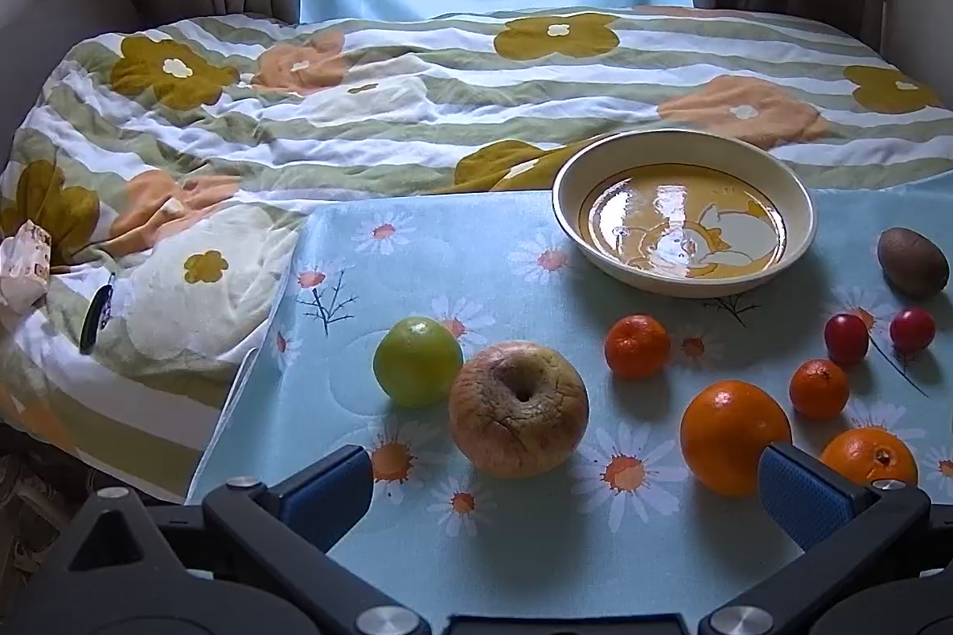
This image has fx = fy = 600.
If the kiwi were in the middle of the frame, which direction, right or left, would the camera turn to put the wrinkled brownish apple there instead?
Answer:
Left
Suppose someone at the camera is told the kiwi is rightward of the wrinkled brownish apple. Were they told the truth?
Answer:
Yes
